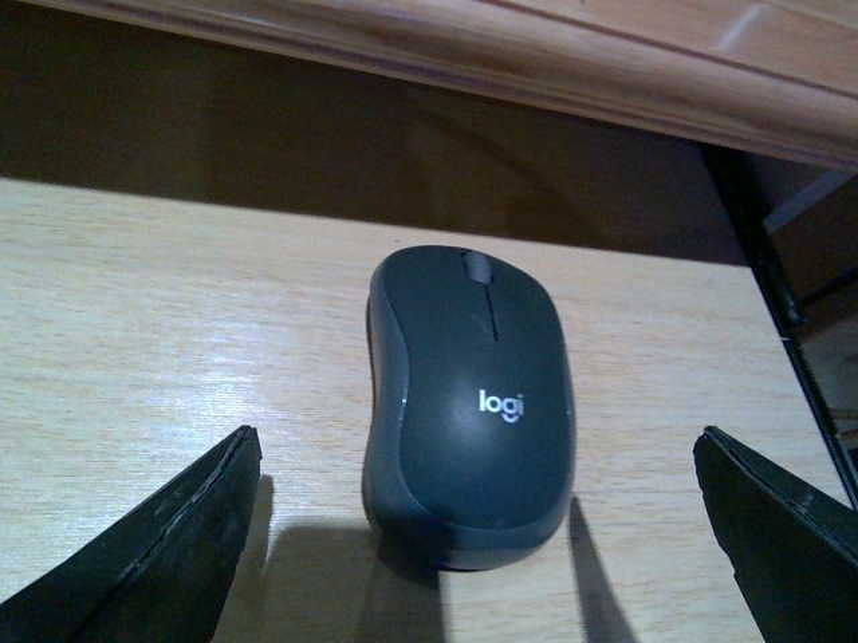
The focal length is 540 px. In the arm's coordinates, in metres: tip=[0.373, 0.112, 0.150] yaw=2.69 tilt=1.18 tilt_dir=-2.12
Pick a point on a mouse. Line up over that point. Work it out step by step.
Mouse: pixel (471, 403)
Spot straight below the gripper: (446, 479)
Gap right in the picture ≈ 0.005 m
Gap up in the picture ≈ 0.017 m
Picture right, in the arm's axes = (cos(yaw), sin(yaw)) = (cos(2.69), sin(2.69)) = (-0.900, 0.436)
Picture up, in the arm's axes = (-sin(yaw), cos(yaw)) = (-0.436, -0.900)
Move = gap right · picture right + gap up · picture up = 0.005 · (-0.900, 0.436) + 0.017 · (-0.436, -0.900) = (-0.012, -0.013) m
Goal = tip + move = (0.373, 0.112) + (-0.012, -0.013) = (0.361, 0.099) m
Length of the move = √((-0.012)² + (-0.013)²) = 0.018 m
Lined up before moving (within 0.02 m)? 0.018 < 0.02, so yes
